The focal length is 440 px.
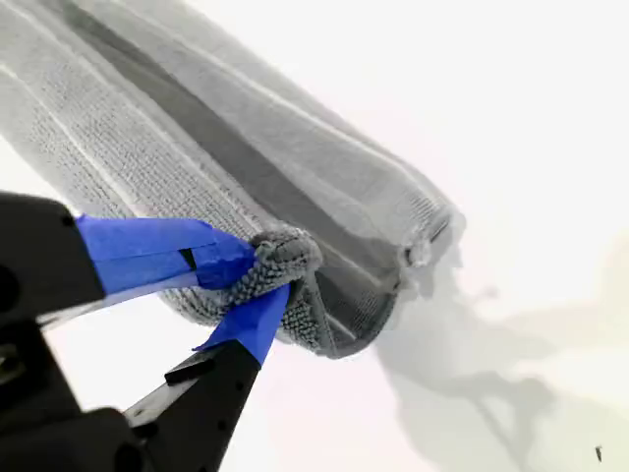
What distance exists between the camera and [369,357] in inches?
8.58

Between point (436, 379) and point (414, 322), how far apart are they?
0.090 ft

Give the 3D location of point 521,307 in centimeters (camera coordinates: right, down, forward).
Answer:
(8.1, 2.9, 17.8)

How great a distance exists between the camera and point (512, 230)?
173 millimetres

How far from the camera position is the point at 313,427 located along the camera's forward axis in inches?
9.64

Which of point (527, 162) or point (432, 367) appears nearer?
point (527, 162)

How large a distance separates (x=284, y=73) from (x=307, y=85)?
0.01 meters

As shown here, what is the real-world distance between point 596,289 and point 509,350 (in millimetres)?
42

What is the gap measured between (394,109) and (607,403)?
0.14m

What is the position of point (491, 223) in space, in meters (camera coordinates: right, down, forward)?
(0.069, -0.005, 0.177)

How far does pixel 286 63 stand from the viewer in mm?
206

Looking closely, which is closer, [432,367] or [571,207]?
[571,207]

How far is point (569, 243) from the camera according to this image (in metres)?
0.16

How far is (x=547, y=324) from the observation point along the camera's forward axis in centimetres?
17.4

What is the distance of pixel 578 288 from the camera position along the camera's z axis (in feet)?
0.54

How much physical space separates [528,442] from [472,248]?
8.3 cm

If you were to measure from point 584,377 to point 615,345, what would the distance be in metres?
0.02

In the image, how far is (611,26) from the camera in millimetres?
144

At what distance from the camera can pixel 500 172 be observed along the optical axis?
6.73 inches

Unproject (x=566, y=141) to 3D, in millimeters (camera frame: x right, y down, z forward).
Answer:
(88, -33, 158)
